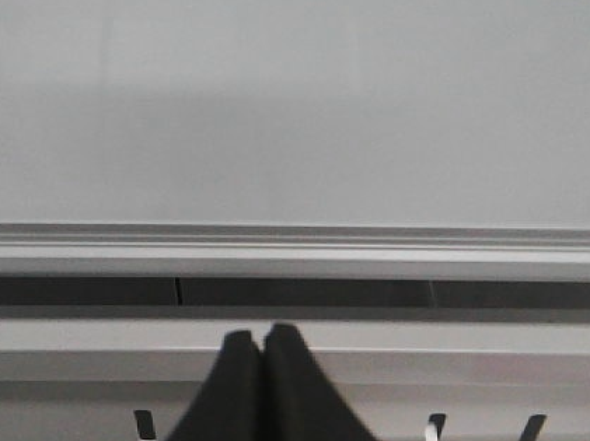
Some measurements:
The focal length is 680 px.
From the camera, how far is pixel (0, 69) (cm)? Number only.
22
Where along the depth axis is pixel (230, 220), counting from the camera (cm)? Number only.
25
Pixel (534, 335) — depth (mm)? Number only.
271
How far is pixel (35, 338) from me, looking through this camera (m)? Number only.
0.26
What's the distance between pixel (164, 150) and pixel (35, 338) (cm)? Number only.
9
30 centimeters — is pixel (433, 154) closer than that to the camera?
yes
